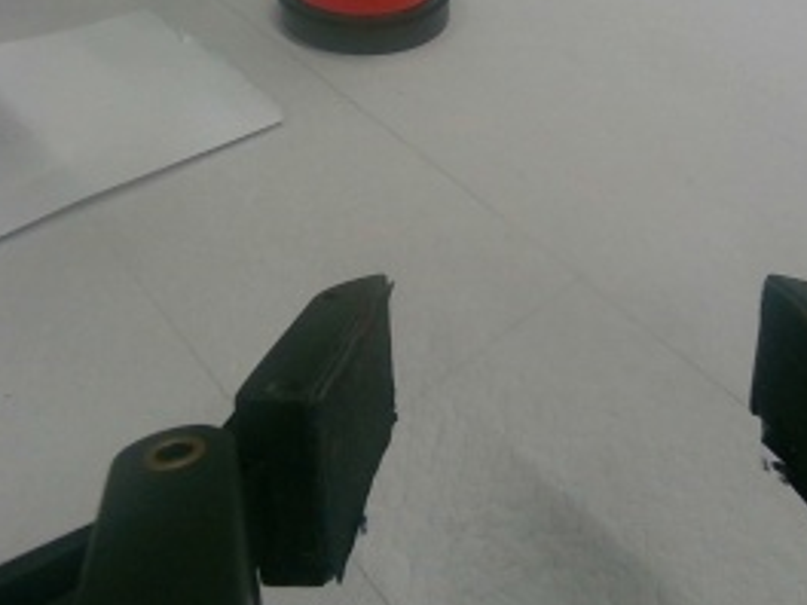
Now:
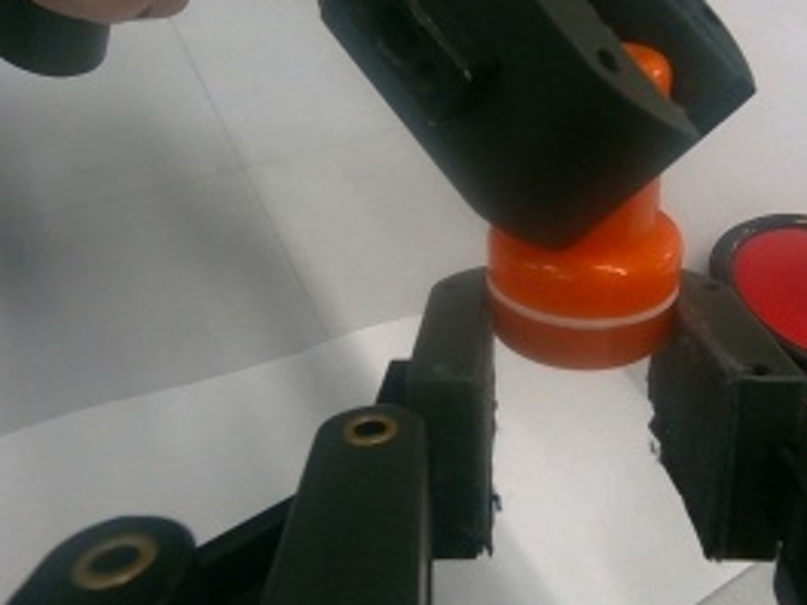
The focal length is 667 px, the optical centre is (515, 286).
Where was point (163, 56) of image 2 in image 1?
out of view
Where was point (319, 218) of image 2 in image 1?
out of view
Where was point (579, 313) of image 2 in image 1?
out of view
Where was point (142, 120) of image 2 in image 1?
out of view
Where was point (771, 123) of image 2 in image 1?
out of view
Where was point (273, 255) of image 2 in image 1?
out of view
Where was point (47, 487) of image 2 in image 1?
out of view
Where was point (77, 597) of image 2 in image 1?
on the gripper
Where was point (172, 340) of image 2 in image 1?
out of view
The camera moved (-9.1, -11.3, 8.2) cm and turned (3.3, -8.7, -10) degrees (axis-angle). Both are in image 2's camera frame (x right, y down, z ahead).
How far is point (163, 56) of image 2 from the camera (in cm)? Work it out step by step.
In image 1: out of view, so can't triangulate
Depth ~ 27.3 cm
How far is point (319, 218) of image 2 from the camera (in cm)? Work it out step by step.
In image 1: out of view, so can't triangulate
Depth ~ 21.7 cm
